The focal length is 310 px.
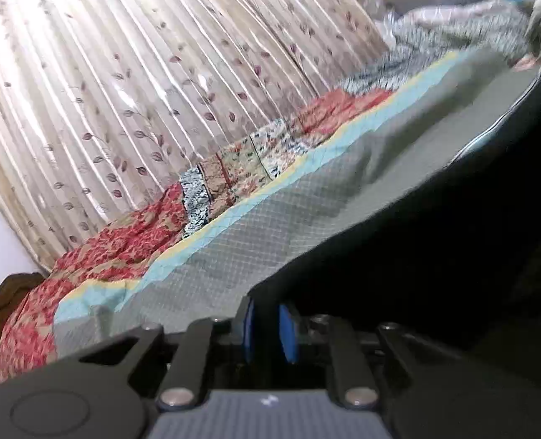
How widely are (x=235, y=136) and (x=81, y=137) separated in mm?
706

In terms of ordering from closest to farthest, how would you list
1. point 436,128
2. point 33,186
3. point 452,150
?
1. point 452,150
2. point 436,128
3. point 33,186

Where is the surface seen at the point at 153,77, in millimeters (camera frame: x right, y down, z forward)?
(-510, -630, 1203)

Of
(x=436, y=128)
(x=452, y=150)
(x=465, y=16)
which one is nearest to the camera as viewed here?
(x=452, y=150)

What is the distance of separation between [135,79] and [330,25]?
955 millimetres

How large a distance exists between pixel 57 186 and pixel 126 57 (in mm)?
662

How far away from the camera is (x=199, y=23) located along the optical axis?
1.21 m

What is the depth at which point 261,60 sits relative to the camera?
1297 mm

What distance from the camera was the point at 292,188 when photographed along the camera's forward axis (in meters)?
0.63

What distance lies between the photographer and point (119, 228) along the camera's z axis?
3.535ft

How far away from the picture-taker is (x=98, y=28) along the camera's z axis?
1.09 m

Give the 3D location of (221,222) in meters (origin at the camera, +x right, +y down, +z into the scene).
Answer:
(-0.109, 0.005, 0.682)

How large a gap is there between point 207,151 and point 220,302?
89.0cm

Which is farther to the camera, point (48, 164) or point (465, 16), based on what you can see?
point (48, 164)

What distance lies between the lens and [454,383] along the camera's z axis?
0.06 m

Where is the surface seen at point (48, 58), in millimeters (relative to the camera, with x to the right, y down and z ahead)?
(-1051, -784, 1053)

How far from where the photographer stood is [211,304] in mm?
576

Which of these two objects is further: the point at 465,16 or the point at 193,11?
the point at 193,11

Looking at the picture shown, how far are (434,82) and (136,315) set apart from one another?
2.871 feet

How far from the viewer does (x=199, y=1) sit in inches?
46.61

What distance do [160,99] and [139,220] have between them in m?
0.55

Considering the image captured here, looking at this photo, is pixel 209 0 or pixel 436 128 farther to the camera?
pixel 209 0

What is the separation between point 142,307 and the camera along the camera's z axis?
0.63m
